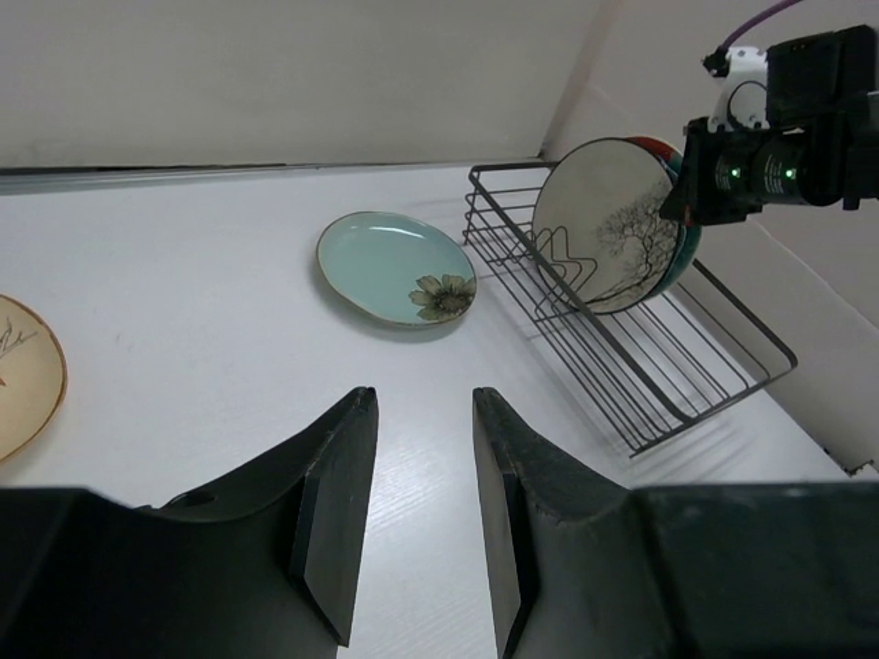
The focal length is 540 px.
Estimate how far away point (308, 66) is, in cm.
67.3
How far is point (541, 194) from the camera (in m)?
0.728
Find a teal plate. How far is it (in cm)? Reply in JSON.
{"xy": [394, 267], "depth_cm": 67.3}
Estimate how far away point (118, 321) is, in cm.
49.7
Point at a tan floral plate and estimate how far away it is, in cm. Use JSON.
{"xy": [32, 357], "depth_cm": 43.4}
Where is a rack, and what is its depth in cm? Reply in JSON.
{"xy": [661, 364], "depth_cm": 73.1}
